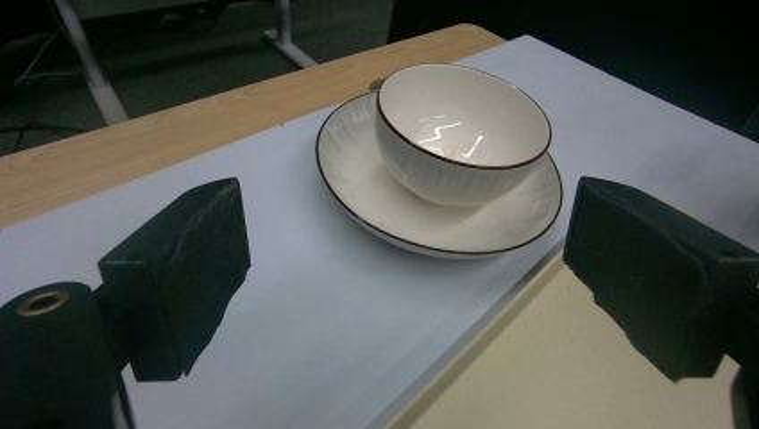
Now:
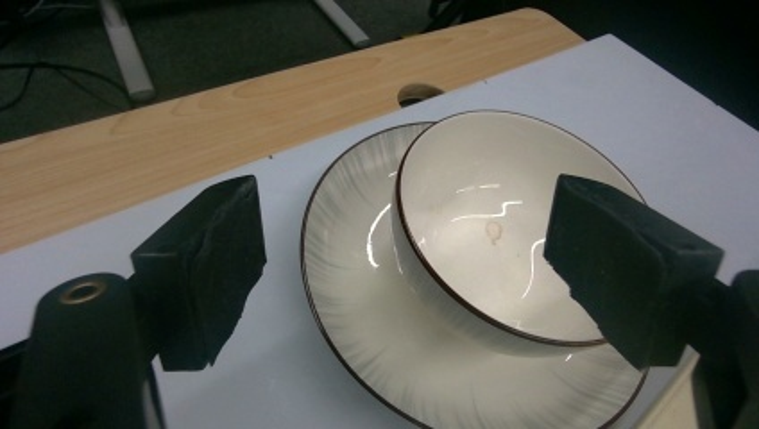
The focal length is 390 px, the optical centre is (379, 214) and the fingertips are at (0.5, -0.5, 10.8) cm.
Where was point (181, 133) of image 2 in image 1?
[208, 119]
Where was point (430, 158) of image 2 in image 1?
[397, 95]
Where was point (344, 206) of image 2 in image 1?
[341, 144]
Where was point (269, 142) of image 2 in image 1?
[276, 121]
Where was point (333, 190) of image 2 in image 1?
[333, 132]
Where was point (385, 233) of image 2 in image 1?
[372, 158]
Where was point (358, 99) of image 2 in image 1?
[339, 91]
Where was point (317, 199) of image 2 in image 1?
[323, 135]
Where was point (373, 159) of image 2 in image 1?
[357, 115]
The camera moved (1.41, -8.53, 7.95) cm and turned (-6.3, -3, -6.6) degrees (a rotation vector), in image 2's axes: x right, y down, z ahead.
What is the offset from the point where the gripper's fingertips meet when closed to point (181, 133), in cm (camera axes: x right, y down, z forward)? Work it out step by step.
In image 1: (208, 119)
Lens distortion: small
With the camera's turn undone = (208, 119) rotated by (6.3, 3, 6.6) degrees = (241, 56)
Disparity in y = 56 - 133 = -77 px
Pixels from centre = 56 - 214 = -158 px
Depth = (focal length · move down - pixels from centre · move ahead) / disparity = (390 · (-8.53) - (-158) · 7.95) / (-77) = (-3326.7 - (-1256.1)) / (-77) = -2070.6 / (-77) = 26.9 cm
Right of the camera ≈ -13.8 cm
Down from the camera ≈ -5.7 cm
Offset = (right, down, depth) - fingertips = (-13.8, -5.7, 26.9) - (0.5, -0.5, 10.8) = (-14.3, -5.2, 16.1) cm
Would the fingertips close on that exact spot? no
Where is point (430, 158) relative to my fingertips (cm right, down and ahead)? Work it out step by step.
In image 1: (397, 95)
Lens distortion: small
With the camera's turn undone = (397, 95) rotated by (6.3, 3, 6.6) degrees = (435, 50)
Disparity in y = 50 - 158 = -108 px
Pixels from centre = 50 - 214 = -164 px
Depth = (focal length · move down - pixels from centre · move ahead) / disparity = (390 · (-8.53) - (-164) · 7.95) / (-108) = (-3326.7 - (-1303.8)) / (-108) = -2022.9 / (-108) = 18.7 cm
Right of the camera = (x - centre x) · depth / focal length = (430 - 379) · 18.7 / 390 = 2.4 cm
Down from the camera = (y - centre y) · depth / focal length = (158 - 214) · 18.7 / 390 = -2.7 cm
Offset = (right, down, depth) - fingertips = (2.4, -2.7, 18.7) - (0.5, -0.5, 10.8) = (1.9, -2.2, 7.9) cm
Would the fingertips close on that exact spot? no
